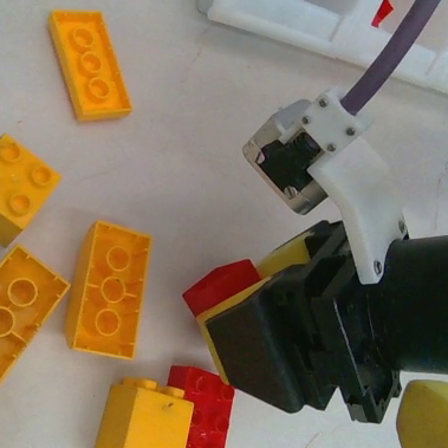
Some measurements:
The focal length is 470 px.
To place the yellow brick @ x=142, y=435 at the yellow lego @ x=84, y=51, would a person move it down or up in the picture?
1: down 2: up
2
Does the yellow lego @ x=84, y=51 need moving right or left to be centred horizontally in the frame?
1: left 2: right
2
